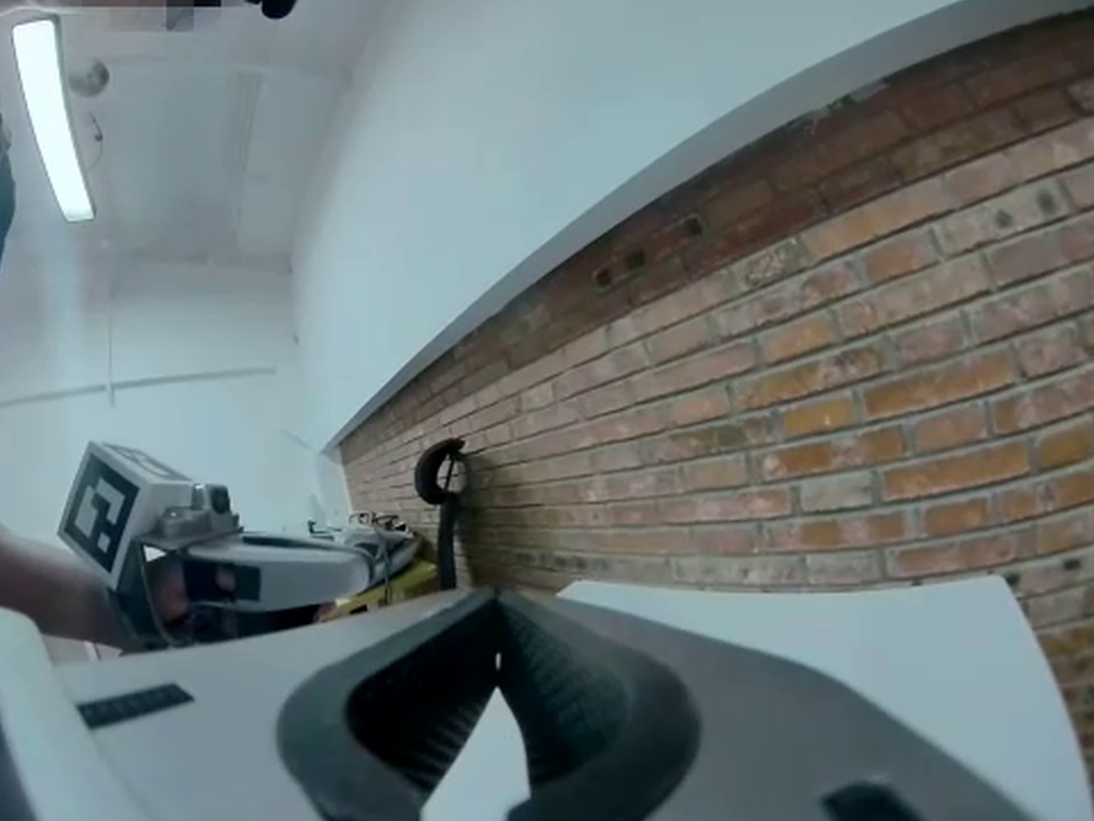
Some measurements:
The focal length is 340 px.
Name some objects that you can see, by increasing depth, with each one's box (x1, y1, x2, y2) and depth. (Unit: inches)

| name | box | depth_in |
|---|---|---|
| black curved object | [413, 438, 465, 591] | 31.9 |
| yellow object | [319, 561, 440, 623] | 46.1 |

